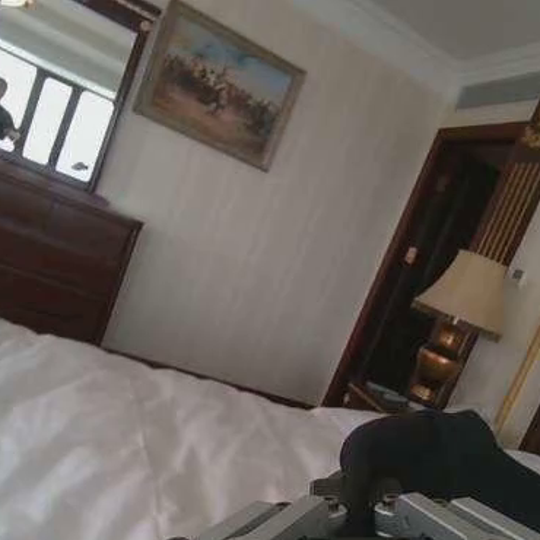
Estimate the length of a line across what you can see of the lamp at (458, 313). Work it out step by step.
Actual span ≈ 58.8 cm
Opposite edges: (453, 381), (463, 250)
Apparent span = sqrt((463 - 453)^2 + (381 - 250)^2) = 131 px
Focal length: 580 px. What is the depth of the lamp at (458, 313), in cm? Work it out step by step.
Distance from the camera = focal length * actual span / apparent span = 580 * 58.8 / 131 = 260.3 cm
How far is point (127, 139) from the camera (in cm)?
299.2
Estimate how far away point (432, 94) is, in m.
3.552
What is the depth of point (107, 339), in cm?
326.5
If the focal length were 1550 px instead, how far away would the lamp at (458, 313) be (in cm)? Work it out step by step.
Distance from the camera = focal length * actual span / apparent span = 1550 * 58.8 / 131 = 695.7 cm
